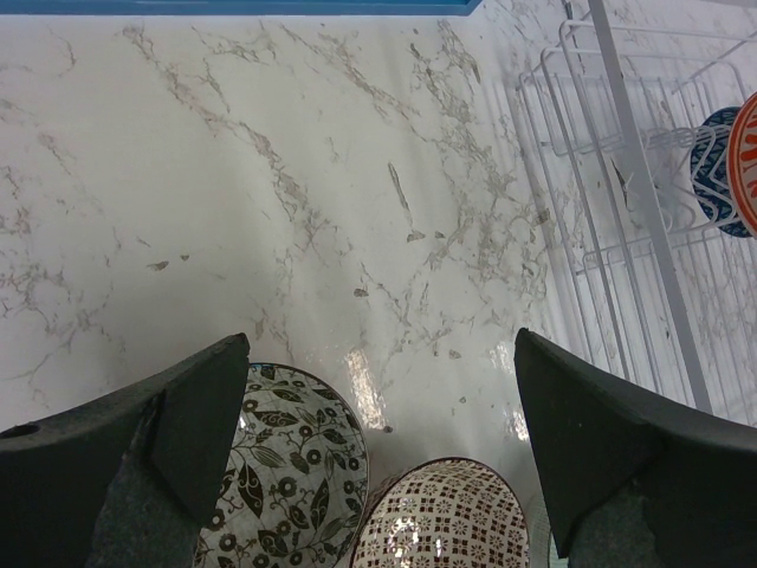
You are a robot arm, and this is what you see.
> What advance is still needed to bring the fingertips level with the rack near [653, 322] (centimeters)? Round it. Answer in JSON.
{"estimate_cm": 17}
> How far is the patterned bowl near [451, 514] from me, looking through this camera (centimeters)? Round it. Answer in JSON.
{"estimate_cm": 25}
> Do we move right or left to line up with the patterned bowl near [451, 514]? Answer in JSON.
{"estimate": "right"}
> Left or right: where is the rack near [653, 322] relative to the jaws? Answer in JSON.
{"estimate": "right"}
